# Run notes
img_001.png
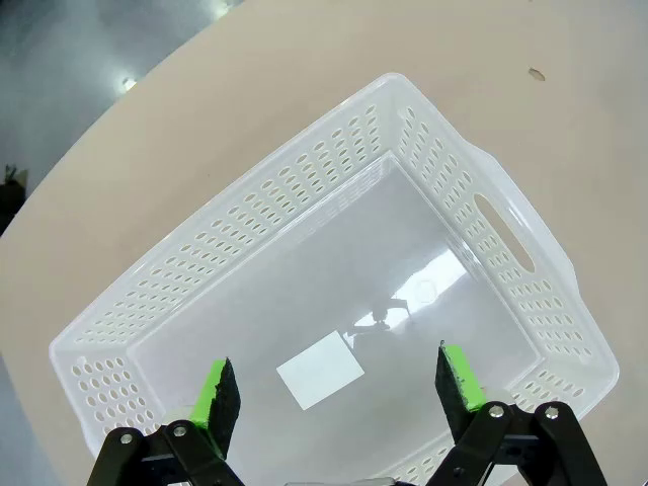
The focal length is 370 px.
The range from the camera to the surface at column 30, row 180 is 137.5 cm.
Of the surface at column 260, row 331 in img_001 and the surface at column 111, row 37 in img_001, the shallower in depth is the surface at column 260, row 331 in img_001.
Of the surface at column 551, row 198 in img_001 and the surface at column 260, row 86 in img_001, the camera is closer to the surface at column 551, row 198 in img_001.
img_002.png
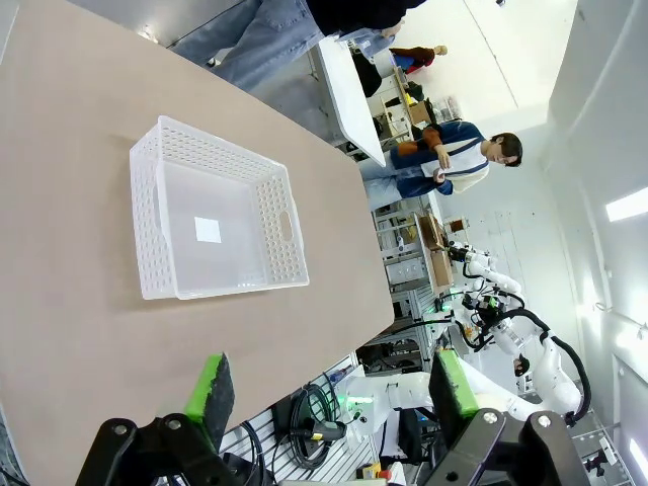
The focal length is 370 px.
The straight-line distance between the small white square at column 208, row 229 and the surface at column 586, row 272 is 441.1 cm.
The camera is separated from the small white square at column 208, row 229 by 52.0 cm.
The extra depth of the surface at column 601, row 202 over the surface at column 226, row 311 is 229.3 cm.
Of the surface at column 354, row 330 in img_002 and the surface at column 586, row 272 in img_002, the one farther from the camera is the surface at column 586, row 272 in img_002.
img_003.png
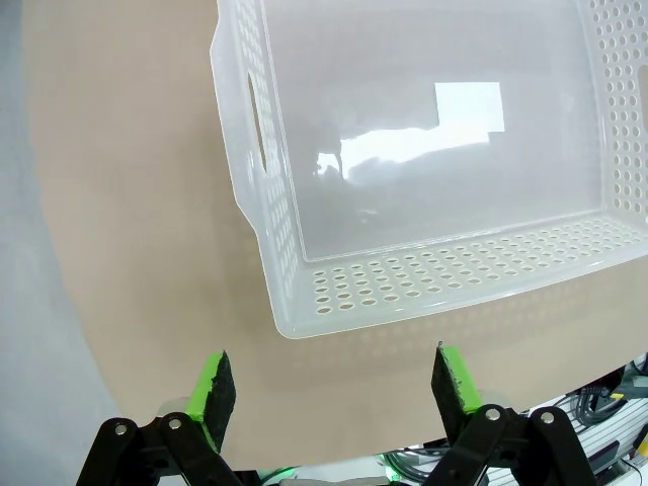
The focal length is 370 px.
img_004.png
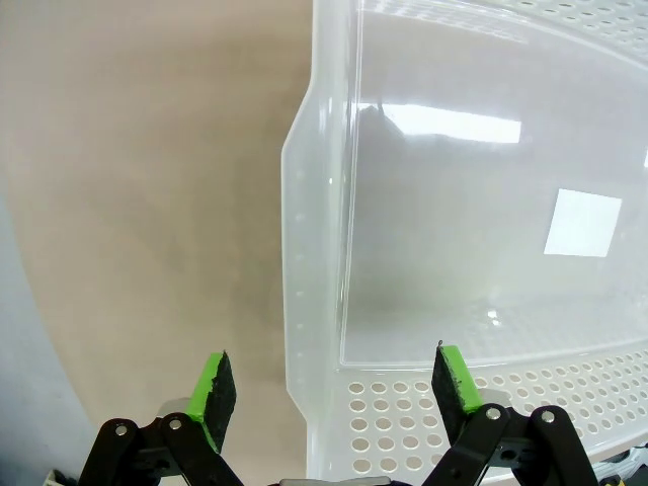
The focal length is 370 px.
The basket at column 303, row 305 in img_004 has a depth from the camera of 9.2 cm.
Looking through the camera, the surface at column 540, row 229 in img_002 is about 416.5 cm away.
